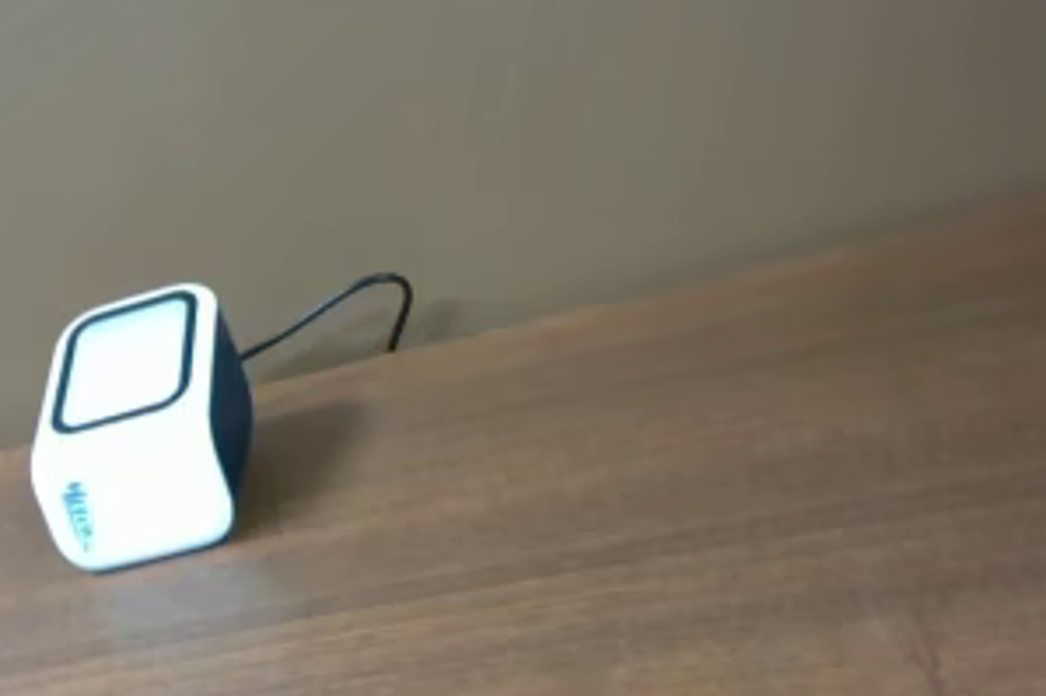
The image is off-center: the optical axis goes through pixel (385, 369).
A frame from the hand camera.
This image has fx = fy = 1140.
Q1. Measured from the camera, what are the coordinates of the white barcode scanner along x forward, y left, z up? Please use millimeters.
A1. (512, 105, -17)

